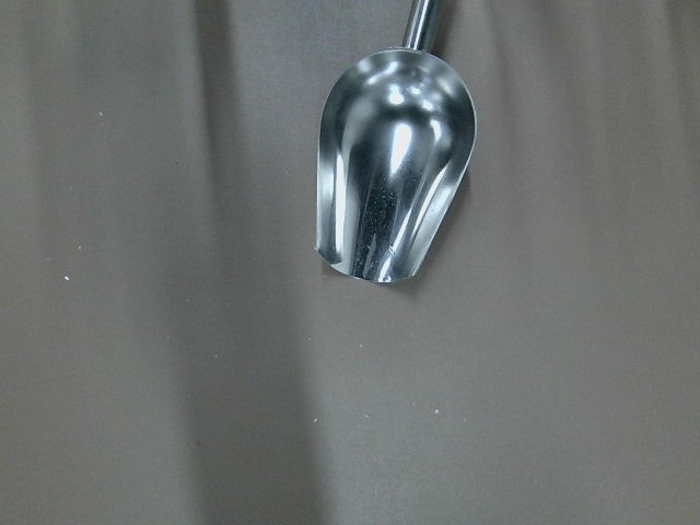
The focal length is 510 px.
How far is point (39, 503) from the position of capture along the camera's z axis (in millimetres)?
358

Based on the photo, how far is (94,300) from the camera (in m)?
0.359

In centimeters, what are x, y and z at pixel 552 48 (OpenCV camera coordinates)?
(14.1, -14.8, 35.3)

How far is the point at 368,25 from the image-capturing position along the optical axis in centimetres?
35.7

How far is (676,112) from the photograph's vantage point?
349mm

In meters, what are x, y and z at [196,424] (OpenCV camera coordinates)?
(-0.109, 0.116, 0.356)

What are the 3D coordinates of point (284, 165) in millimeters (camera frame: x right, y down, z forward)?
(-47, -67, 357)

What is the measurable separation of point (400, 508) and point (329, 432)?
0.236 feet

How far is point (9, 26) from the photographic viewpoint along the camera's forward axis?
1.192 feet

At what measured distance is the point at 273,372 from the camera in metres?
0.355

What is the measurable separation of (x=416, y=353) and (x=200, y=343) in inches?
5.97

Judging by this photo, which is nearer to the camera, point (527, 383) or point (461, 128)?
point (461, 128)

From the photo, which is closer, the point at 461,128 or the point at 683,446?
the point at 461,128

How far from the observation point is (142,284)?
1.175 ft

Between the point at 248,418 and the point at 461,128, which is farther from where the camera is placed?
the point at 248,418

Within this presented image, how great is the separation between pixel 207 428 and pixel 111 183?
0.612ft

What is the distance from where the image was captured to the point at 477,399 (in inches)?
13.84

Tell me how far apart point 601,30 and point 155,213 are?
1.109 ft

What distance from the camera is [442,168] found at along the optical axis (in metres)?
0.329

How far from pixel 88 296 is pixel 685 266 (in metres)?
0.418

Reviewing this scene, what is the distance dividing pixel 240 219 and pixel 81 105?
0.141 m
